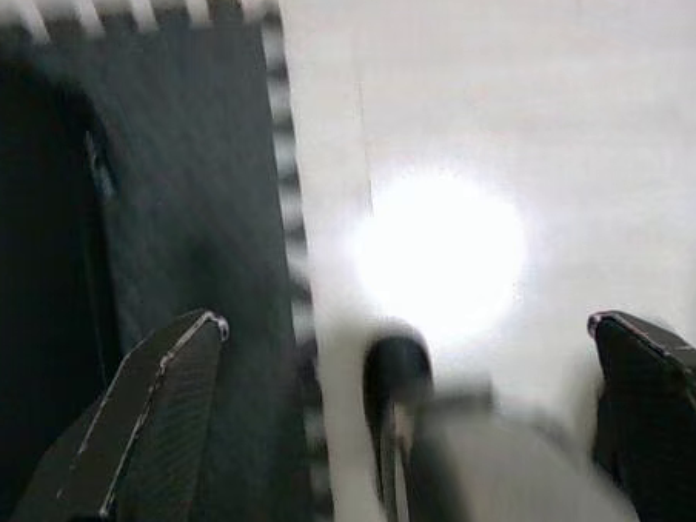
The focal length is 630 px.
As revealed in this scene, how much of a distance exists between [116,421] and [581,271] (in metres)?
0.605

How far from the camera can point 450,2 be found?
0.612 meters

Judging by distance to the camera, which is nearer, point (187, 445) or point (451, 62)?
point (187, 445)

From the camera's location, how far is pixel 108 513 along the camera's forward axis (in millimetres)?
68

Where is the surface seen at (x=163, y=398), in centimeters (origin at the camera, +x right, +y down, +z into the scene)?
(-2.4, 1.8, 8.4)

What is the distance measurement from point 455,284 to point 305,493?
0.263m

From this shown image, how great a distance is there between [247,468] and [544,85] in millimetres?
487

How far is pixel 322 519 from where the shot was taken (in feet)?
2.158

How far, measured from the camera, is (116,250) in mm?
625

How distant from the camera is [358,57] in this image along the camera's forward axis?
0.613 m

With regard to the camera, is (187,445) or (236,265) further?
(236,265)

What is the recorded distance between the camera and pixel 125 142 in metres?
0.624

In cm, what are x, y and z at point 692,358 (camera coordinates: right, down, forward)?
(4.9, 1.4, 8.7)

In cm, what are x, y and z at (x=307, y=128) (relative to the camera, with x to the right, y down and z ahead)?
(-4.0, -13.1, 62.0)

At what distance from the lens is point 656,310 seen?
0.624 metres

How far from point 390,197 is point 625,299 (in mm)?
260

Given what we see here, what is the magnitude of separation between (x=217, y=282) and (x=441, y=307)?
222 mm

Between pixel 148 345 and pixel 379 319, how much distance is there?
536mm

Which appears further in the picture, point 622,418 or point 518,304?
point 518,304

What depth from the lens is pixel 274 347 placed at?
63.6 centimetres

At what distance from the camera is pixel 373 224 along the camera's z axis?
61.7cm
